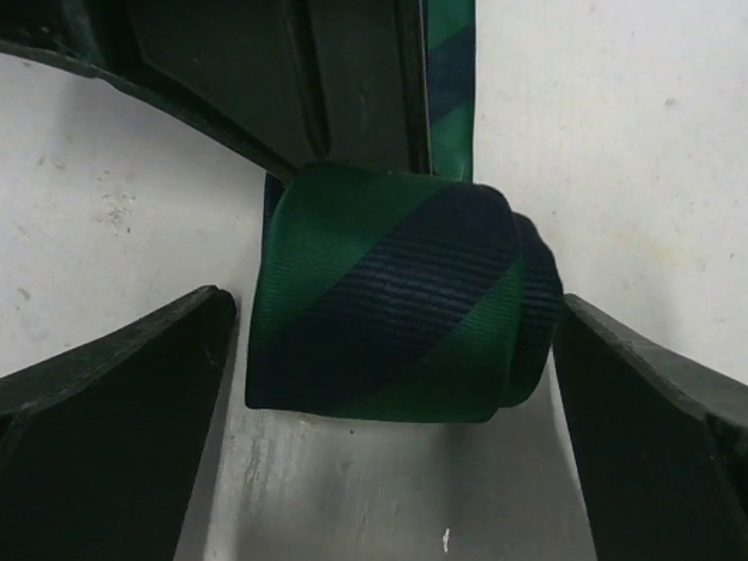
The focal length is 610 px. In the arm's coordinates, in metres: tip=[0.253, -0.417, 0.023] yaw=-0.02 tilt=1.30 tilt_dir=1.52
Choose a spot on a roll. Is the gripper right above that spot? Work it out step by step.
Roll: at (400, 299)
Going straight down, the gripper lands at: (385, 317)
Offset right in the image ≈ 0.000 m
Offset up in the image ≈ -0.012 m (as if seen from straight overhead; perspective puts the point's pixel above the landing spot)
Image right, in the arm's axes = (cos(yaw), sin(yaw)) = (cos(-0.02), sin(-0.02)) = (1.000, -0.020)
Image up, in the arm's axes = (-sin(yaw), cos(yaw)) = (0.020, 1.000)
Move = offset right · image right + offset up · image up = 0.000 · (1.000, -0.020) + (-0.012) · (0.020, 1.000) = (0.000, -0.012) m
Goal = tip + move = (0.253, -0.417) + (0.000, -0.012) = (0.253, -0.429) m
Distance to move = √(0.000² + (-0.012)²) = 0.012 m
Lined up (within 0.02 m)? 0.012 < 0.02, so yes
